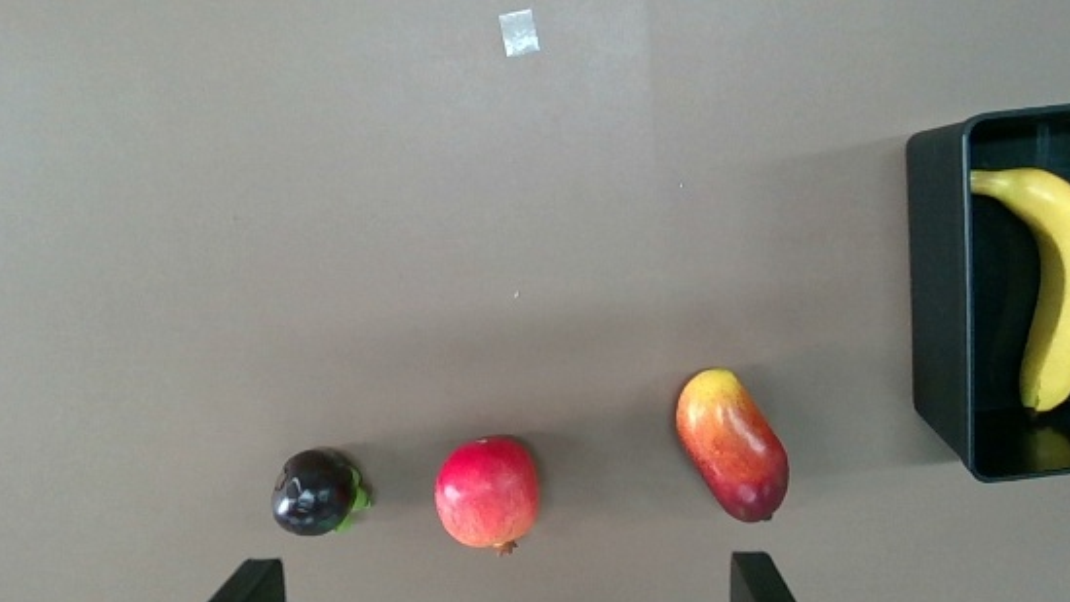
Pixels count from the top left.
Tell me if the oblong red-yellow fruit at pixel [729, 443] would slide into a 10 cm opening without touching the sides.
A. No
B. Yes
B.
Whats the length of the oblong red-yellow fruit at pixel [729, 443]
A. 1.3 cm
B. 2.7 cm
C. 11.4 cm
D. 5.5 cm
C.
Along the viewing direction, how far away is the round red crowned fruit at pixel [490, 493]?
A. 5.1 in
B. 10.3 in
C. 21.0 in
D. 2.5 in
C.
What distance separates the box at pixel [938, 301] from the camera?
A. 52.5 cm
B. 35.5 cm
A.
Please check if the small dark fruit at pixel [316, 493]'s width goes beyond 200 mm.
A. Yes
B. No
B.
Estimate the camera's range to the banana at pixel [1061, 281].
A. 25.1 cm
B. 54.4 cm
B.
